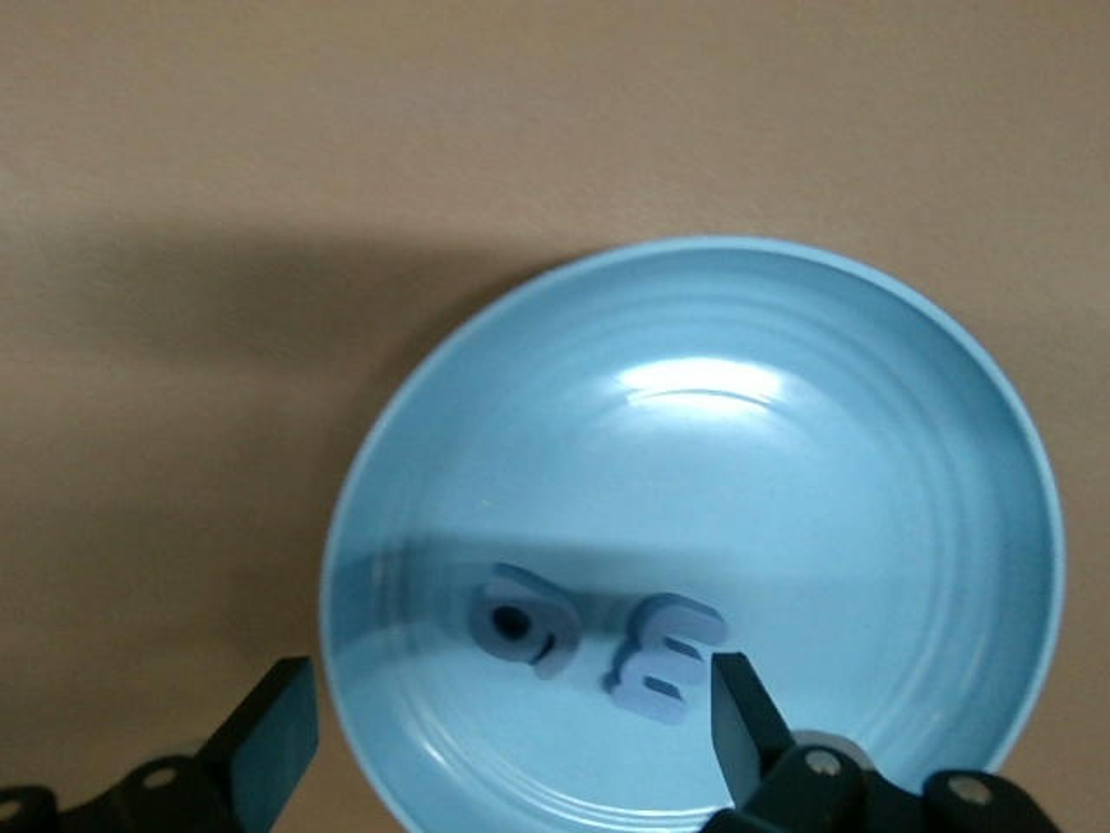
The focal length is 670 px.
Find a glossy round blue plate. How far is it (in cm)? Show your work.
Position in the image: (750, 429)
Edge pixels: (323, 600), (1048, 467)
Apparent span = sqrt((1048 - 323)^2 + (600 - 467)^2) = 737 px
Real span: about 18.6 cm
Depth = focal length * real span / apparent span = 670 * 18.6 / 737 = 16.9 cm
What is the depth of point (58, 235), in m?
0.17
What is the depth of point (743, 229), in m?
0.18
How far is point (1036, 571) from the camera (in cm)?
17.6
